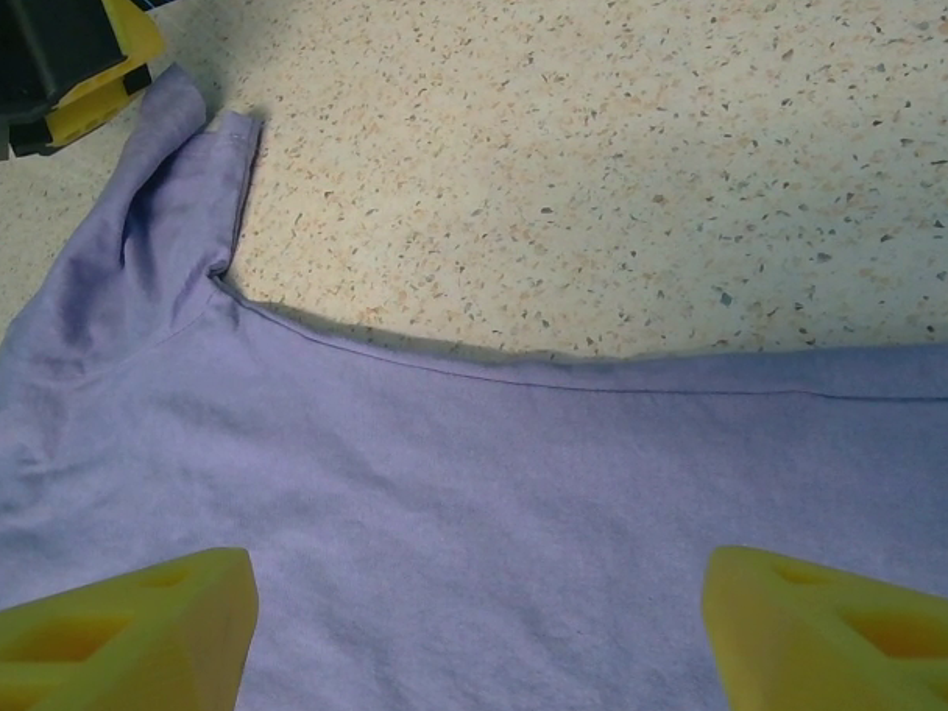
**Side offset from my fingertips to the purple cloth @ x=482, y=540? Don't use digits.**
right by three millimetres

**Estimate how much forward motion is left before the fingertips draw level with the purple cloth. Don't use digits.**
seventy-nine millimetres

